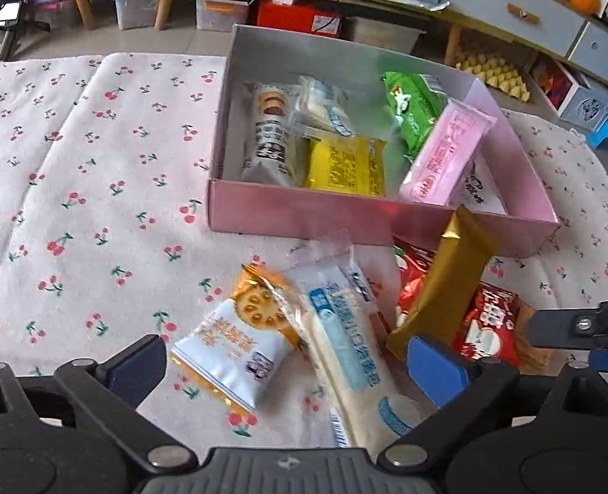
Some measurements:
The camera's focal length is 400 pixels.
**Question:** Distance of the spot at pixel column 596, row 53 from camera < 580 millimeters? Answer in JSON.
**Answer:** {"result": false}

**Question:** depth of the cherry-print cloth at pixel column 20, row 180
I need it in mm. Roughly is fine. Answer in JSON.
**Answer:** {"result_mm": 230}

**Question:** In three-dimensional space, how far apart are the spot at pixel column 288, row 71 and the cherry-print cloth at pixel column 20, row 180 in mm? Roughly is fine. Answer in JSON.
**Answer:** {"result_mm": 247}

